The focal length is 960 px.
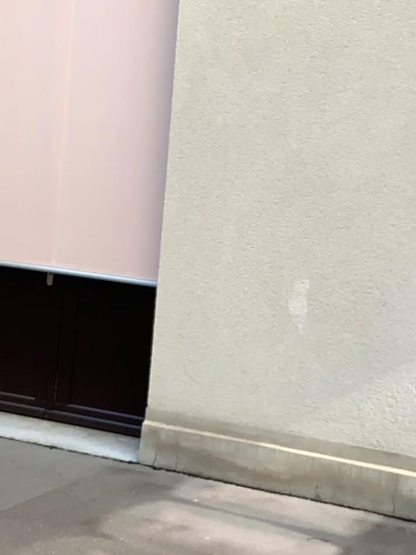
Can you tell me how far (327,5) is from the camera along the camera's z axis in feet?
15.6

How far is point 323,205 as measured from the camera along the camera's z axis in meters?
4.79

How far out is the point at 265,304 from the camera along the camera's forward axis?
4945 mm

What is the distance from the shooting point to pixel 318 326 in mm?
4806

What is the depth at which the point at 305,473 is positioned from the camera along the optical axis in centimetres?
483

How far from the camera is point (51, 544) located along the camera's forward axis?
393cm

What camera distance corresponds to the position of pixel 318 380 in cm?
481
